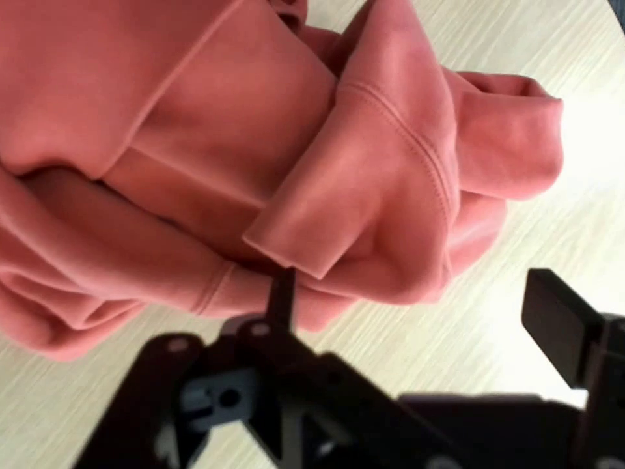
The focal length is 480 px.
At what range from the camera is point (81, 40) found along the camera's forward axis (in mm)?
177

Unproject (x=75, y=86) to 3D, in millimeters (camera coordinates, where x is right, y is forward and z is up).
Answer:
(-91, 185, 57)

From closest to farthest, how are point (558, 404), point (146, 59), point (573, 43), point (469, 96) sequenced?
1. point (558, 404)
2. point (146, 59)
3. point (469, 96)
4. point (573, 43)

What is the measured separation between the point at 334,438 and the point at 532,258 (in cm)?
44.9

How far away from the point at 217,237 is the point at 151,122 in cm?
5.8

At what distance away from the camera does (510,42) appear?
0.419 m

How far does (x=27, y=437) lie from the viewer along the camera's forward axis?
321 mm

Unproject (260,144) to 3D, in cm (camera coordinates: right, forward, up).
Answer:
(-2.2, 20.0, 3.8)

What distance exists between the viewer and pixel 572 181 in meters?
0.483

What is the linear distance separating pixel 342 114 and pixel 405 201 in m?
0.047

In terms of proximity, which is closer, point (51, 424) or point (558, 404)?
point (558, 404)

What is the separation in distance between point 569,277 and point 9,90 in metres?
0.514

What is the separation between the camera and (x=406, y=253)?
0.699ft

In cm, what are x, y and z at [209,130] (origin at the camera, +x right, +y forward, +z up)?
(-4.2, 19.5, 4.2)

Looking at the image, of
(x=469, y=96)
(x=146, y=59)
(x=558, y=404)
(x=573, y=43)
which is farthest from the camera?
(x=573, y=43)

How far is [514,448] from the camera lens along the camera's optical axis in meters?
0.082

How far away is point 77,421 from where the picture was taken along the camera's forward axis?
1.086ft

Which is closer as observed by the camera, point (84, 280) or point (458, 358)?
point (84, 280)

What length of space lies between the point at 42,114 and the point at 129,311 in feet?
0.461

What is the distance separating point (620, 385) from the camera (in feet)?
0.292

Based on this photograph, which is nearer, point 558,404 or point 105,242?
point 558,404

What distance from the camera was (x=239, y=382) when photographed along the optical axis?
11.4 centimetres

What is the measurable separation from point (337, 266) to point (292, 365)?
0.120 meters
